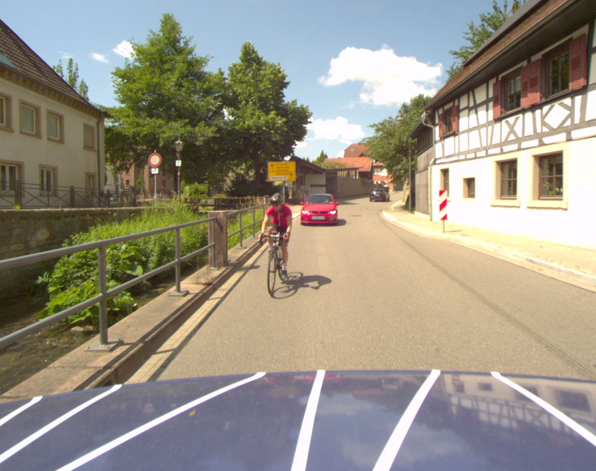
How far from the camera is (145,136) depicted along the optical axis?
72.0 ft

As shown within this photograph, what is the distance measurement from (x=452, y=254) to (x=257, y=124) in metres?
21.2

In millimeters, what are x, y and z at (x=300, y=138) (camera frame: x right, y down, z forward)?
(380, -9244, 31480)

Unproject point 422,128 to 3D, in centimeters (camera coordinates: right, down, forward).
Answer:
(631, -532, 1608)

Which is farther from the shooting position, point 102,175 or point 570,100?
point 102,175

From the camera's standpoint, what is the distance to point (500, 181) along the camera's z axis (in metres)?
10.1

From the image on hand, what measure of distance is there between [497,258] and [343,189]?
1391 inches

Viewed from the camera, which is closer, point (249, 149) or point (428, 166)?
point (428, 166)

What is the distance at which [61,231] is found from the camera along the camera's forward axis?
8762 mm

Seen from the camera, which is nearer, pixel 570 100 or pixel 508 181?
pixel 570 100

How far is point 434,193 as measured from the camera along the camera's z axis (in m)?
14.9

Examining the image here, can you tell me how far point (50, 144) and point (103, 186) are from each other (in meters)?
5.37

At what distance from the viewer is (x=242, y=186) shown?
3264 centimetres

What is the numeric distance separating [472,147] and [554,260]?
614 cm

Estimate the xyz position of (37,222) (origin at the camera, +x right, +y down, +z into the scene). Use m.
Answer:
(-5.72, -0.32, 7.98)

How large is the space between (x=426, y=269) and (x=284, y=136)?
26.2 m

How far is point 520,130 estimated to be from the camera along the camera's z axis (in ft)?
29.8

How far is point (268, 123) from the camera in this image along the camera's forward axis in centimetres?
2681

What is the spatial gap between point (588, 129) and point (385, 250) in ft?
17.9

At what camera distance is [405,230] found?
13648 mm

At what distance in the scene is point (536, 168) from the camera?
8.45 m

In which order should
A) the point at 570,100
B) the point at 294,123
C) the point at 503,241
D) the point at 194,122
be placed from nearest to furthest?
the point at 570,100
the point at 503,241
the point at 194,122
the point at 294,123

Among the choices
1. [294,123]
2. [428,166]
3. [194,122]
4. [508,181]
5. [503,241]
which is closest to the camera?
[503,241]
